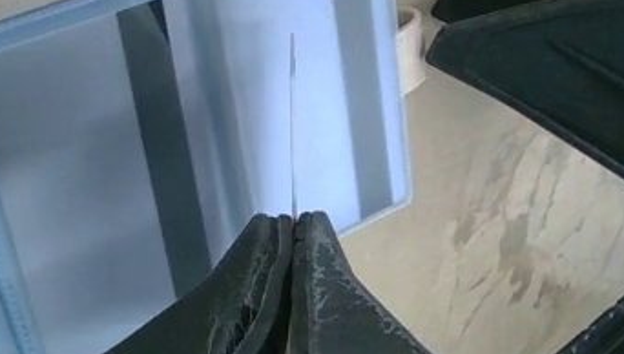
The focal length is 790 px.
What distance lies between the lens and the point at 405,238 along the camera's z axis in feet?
0.965

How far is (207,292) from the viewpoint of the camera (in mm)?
102

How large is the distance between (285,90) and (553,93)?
82 millimetres

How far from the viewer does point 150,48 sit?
181 mm

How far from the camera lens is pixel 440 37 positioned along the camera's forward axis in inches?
9.12

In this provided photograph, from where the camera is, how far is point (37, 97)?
165 millimetres

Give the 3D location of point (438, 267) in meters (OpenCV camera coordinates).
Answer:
(0.051, 0.035, 0.315)

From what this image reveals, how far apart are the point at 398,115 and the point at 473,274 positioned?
0.122 metres

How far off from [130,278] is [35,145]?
0.044 m

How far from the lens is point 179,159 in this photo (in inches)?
7.70

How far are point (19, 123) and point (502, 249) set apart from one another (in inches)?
9.50

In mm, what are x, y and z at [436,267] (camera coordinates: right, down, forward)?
(50, 35, 316)

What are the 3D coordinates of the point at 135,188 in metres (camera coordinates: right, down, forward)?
(-0.042, 0.002, 0.190)

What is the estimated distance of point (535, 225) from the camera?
369 mm

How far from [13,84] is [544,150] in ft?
0.852

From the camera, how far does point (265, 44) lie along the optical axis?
20.3 centimetres

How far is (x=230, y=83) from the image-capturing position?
0.200 metres
